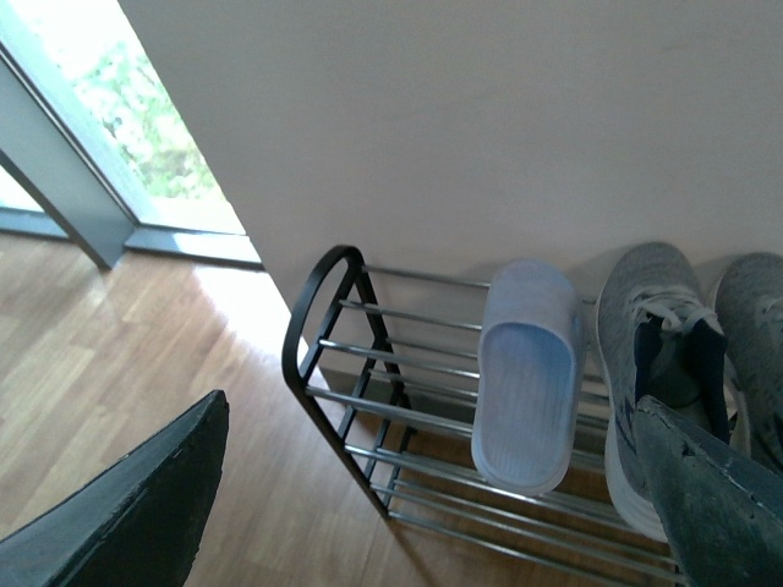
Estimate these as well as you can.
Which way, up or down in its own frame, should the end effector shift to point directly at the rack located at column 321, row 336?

Down.

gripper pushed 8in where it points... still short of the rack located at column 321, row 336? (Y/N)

Y.

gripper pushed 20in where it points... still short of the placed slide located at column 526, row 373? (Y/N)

N.

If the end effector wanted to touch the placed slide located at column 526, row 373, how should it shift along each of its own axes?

11.5cm right, then 21.5cm down, then 28.0cm forward.

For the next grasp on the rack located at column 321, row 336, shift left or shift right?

Left.

